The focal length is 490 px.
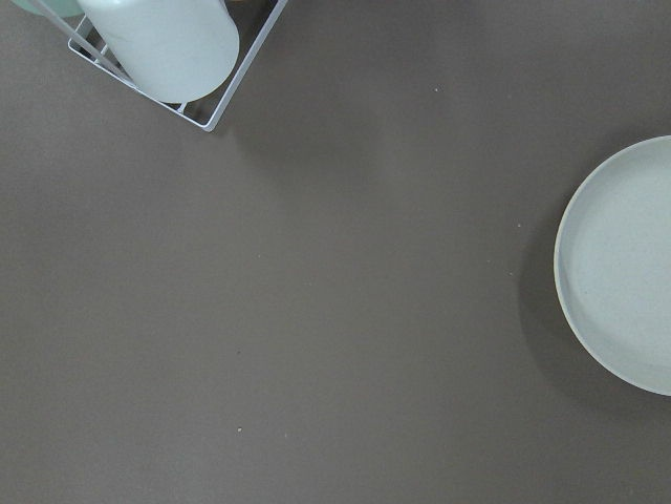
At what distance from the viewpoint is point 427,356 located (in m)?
0.40

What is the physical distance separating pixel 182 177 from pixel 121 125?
2.64 inches

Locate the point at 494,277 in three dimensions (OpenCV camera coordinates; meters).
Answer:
(0.129, 0.019, 0.396)

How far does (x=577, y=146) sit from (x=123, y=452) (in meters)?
0.45

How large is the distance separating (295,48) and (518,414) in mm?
348

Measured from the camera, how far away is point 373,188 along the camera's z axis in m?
0.40

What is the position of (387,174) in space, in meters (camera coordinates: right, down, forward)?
(0.042, -0.065, 0.397)

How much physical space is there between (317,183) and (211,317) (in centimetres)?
13.9

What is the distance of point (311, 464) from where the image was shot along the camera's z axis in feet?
1.29

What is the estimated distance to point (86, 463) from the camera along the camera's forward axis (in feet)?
1.30

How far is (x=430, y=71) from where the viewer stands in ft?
1.30

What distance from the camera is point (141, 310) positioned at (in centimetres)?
39.8

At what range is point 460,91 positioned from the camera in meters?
0.40

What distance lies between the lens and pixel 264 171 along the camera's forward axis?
0.40 m

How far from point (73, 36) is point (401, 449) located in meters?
0.38

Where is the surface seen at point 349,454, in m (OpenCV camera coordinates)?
(0.011, 0.161, 0.395)

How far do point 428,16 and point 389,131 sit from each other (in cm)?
10.0

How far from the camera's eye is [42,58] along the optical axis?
15.81 inches
